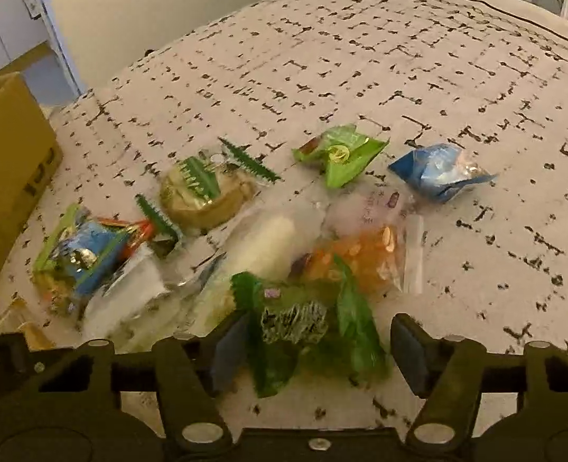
**Where in the image do you see the crumpled dark green packet, and how far from the camera (in millimetres)?**
x=350, y=314, 136 millimeters

**Can the camera see the orange packet right now? (Y/N)**
Y.

**How far off is the surface at x=23, y=30 from whoever took this picture?**
1686 millimeters.

**Distance from the surface at x=332, y=376 to the surface at x=426, y=345?**
66 millimeters.

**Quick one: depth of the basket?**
I don't see any basket in this image.

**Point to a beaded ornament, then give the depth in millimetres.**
This image doesn't seem to have a beaded ornament in it.

